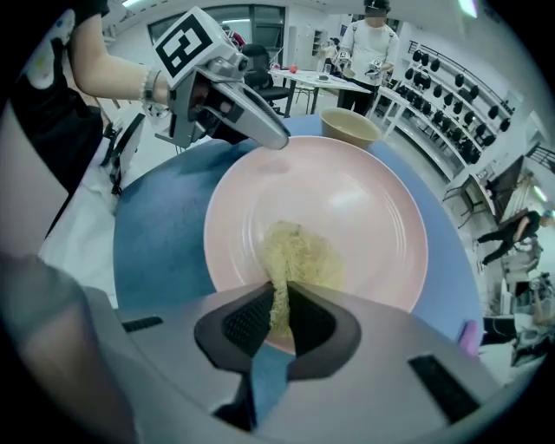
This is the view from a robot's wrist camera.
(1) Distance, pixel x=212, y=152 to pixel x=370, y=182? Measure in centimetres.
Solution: 26.0 centimetres
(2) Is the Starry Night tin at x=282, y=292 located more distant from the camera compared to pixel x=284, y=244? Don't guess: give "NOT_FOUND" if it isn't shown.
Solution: NOT_FOUND
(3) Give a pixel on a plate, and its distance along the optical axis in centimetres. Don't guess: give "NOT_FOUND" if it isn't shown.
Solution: x=365, y=207, 15.5 centimetres
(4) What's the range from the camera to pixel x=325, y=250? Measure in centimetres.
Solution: 12.4 centimetres
